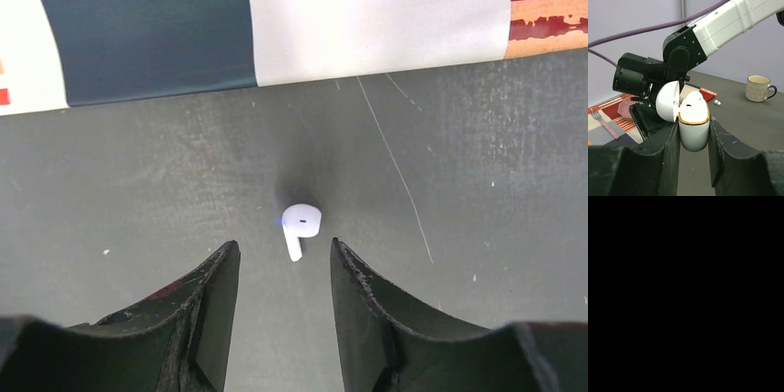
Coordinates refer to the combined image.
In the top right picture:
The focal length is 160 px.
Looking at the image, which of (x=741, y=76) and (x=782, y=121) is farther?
(x=741, y=76)

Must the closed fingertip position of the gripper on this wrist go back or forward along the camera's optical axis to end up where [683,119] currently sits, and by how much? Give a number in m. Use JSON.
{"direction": "back", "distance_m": 0.042}

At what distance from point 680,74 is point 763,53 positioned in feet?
2.102

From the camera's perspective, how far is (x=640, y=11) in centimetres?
74.8

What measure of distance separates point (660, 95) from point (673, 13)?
0.926 metres

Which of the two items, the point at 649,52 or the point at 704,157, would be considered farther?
the point at 649,52

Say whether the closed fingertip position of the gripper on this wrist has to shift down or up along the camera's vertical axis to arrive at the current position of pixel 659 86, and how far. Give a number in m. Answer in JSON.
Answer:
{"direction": "up", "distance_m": 0.040}

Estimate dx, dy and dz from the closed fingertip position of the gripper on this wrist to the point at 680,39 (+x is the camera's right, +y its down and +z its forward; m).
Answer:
(-0.016, -0.109, 0.095)

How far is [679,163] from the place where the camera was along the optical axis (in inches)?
16.06

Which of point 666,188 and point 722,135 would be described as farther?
point 722,135

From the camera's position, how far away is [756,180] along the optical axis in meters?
0.035

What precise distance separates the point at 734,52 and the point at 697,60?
0.649 metres

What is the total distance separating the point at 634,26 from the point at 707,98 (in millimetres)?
475

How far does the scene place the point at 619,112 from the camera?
1.924 ft

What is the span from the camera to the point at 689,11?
0.917 m

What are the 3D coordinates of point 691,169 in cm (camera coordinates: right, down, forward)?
(1.4, 17.6, 39.1)

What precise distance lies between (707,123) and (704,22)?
193 mm

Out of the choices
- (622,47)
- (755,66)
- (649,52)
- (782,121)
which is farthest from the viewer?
(649,52)

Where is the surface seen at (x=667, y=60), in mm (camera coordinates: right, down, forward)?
(-30, -61, 259)

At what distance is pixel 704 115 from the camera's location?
0.109m

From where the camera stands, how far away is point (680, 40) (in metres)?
0.245

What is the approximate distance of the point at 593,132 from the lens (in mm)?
524

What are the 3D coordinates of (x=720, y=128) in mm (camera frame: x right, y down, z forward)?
(23, 21, 107)

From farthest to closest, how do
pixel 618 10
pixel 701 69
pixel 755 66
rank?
pixel 701 69, pixel 755 66, pixel 618 10

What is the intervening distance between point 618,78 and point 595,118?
0.404 m

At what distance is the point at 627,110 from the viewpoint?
61.1 cm

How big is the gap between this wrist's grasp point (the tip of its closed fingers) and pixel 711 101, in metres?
0.526
